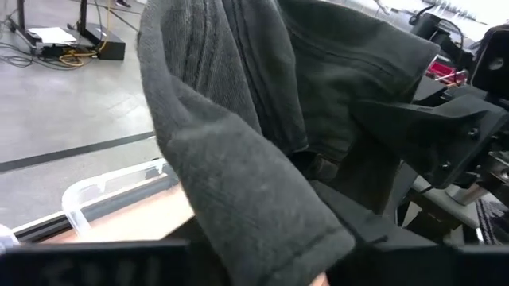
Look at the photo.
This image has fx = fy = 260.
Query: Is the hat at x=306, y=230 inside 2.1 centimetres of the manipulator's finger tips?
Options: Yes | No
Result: No
